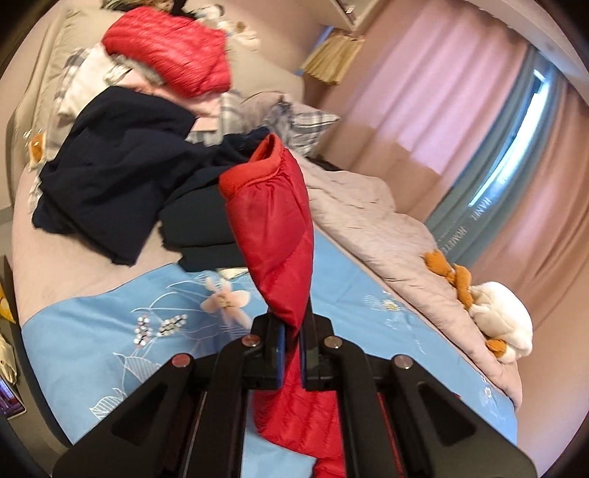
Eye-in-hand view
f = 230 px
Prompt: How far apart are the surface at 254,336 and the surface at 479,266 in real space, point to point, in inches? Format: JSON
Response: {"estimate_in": 62}

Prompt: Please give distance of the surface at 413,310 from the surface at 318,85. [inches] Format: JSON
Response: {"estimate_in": 58}

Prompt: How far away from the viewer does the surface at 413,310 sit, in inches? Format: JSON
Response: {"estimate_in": 26}

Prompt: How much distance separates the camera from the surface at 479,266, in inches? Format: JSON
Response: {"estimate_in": 43}

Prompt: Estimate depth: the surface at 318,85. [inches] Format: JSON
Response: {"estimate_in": 51}

